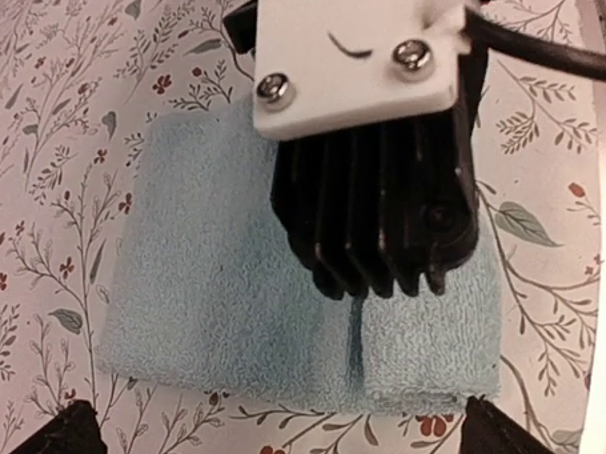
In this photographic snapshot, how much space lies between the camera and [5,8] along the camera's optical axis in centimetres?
50.4

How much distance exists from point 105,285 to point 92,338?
34 millimetres

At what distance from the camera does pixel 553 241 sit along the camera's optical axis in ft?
0.600

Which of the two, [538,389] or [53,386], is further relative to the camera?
[53,386]

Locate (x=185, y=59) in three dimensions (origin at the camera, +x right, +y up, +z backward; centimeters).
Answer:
(-8.4, 12.1, -30.5)

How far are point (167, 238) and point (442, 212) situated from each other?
19.0 centimetres

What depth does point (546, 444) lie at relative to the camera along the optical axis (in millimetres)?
155

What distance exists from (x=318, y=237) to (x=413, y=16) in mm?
42

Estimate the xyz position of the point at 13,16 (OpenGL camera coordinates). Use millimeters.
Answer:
(-386, 279, -475)

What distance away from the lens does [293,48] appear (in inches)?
3.24

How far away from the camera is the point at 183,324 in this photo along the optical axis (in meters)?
0.214

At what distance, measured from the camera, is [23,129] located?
1.162ft

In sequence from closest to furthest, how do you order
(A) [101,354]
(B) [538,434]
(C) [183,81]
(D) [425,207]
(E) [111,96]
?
(D) [425,207] → (B) [538,434] → (A) [101,354] → (C) [183,81] → (E) [111,96]

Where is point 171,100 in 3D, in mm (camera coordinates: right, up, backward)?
(-90, 86, -294)

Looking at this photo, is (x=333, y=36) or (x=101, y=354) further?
(x=101, y=354)

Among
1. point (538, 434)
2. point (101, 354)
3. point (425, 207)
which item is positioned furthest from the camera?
point (101, 354)

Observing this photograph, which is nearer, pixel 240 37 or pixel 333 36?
pixel 333 36

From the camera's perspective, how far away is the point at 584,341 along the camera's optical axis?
0.164m

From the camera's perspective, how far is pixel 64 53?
375 millimetres

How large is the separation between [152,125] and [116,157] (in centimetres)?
3.6

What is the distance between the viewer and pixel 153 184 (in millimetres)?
255

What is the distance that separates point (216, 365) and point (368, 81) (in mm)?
163

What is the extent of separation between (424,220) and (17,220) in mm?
343
